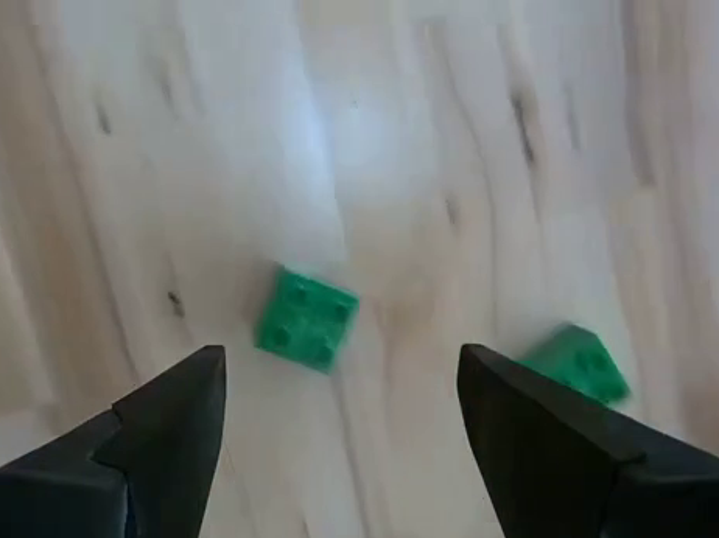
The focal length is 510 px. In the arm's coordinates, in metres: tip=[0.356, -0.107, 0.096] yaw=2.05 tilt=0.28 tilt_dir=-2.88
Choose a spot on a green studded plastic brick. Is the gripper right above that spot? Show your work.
Green studded plastic brick: at (310, 311)
Where the gripper would land: (305, 313)
Offset right in the picture ≈ 0.001 m
Offset up in the picture ≈ 0.000 m
Picture right, in the arm's axes = (cos(yaw), sin(yaw)) = (cos(2.05), sin(2.05)) = (-0.461, 0.887)
Picture up, in the arm's axes = (-sin(yaw), cos(yaw)) = (-0.887, -0.461)
Move = offset right × picture right + offset up × picture up = 0.001 × (-0.461, 0.887) + 0.000 × (-0.887, -0.461) = (0.000, 0.001) m
Goal = tip + move = (0.356, -0.107) + (0.000, 0.001) = (0.356, -0.106) m
Distance to move = √(0.000² + 0.001²) = 0.001 m
Lined up (within 0.02 m)? 0.001 < 0.02, so yes
